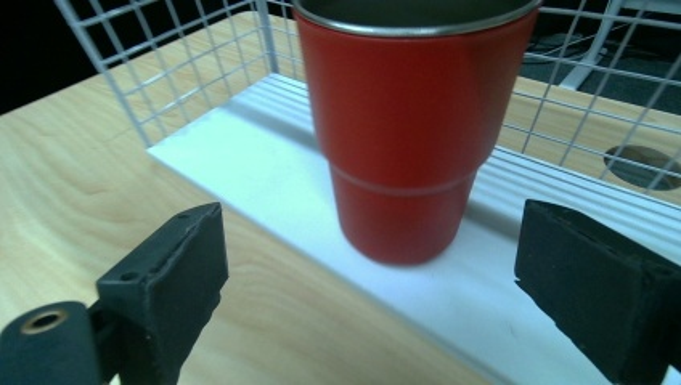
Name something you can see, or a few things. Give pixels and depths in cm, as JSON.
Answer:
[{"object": "red metal cup", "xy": [410, 137], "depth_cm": 12.4}]

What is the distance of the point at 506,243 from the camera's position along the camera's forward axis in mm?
201

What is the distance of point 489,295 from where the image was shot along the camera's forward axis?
18.0 centimetres

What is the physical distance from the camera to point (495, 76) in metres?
0.114

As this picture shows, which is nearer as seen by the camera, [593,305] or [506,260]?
[593,305]

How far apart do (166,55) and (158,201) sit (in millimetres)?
276

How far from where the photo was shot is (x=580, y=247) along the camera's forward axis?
0.238 feet

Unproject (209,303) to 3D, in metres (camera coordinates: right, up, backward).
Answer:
(-0.031, -0.027, -0.084)

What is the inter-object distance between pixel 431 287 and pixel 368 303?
0.037m

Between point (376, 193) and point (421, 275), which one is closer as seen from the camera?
point (376, 193)

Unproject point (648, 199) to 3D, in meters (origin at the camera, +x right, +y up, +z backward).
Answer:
(0.193, -0.004, -0.216)

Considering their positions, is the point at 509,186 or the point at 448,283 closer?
the point at 448,283

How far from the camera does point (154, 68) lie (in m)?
0.432

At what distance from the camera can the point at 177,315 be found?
0.069 m

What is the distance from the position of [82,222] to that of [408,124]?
26.2 centimetres

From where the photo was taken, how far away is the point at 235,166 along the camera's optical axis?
0.274 metres

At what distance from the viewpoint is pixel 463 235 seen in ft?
0.681

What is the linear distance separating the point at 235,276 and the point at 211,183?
0.268 feet
